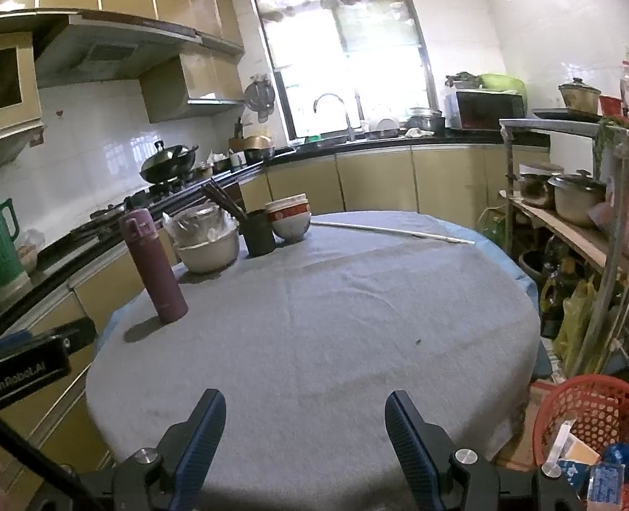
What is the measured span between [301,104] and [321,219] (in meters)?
1.68

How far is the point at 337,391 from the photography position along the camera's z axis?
1.073 ft

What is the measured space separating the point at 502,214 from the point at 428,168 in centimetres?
49.4

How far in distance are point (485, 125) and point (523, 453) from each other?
5.861ft

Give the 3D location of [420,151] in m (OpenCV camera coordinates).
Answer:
(0.578, -0.590, 1.600)

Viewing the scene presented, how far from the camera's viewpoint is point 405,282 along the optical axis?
0.52 meters

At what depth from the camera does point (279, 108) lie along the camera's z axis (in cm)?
221.5

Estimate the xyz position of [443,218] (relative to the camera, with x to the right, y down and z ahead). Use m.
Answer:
(0.744, -0.234, 1.703)

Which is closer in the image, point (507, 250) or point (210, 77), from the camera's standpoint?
point (507, 250)

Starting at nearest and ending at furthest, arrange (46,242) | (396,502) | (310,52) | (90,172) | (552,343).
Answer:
(396,502)
(552,343)
(46,242)
(90,172)
(310,52)

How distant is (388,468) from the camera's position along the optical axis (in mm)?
226

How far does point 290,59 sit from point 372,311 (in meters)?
2.31

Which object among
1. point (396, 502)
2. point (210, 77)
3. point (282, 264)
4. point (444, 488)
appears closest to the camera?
point (444, 488)

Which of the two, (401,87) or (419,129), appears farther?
(401,87)

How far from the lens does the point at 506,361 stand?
1.001ft

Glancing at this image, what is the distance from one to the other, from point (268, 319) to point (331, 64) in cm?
221.2

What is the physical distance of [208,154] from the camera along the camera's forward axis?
7.265ft

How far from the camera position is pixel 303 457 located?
252mm

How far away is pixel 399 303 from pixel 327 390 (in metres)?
0.20

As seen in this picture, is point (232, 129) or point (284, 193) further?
point (232, 129)

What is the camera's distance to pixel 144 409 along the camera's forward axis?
1.113ft

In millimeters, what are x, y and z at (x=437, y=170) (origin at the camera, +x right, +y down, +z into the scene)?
(676, -491, 1613)

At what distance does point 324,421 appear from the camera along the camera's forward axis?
0.950 feet
